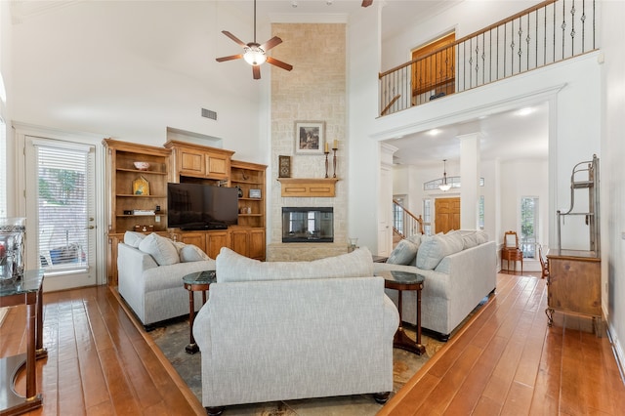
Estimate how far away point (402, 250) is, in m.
2.908
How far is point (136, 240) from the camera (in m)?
3.468
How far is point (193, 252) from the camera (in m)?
3.133
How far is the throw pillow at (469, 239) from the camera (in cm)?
340.6
